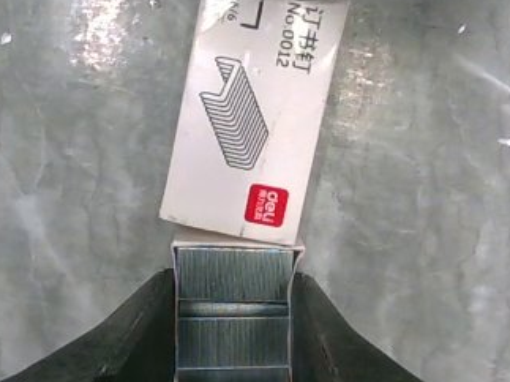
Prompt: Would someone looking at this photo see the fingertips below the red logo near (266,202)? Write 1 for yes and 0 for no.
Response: 1

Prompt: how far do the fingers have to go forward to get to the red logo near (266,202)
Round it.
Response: Roughly 0.01 m

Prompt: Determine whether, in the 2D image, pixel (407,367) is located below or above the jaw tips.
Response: Below

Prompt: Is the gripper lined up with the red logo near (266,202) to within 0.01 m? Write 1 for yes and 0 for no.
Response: 0

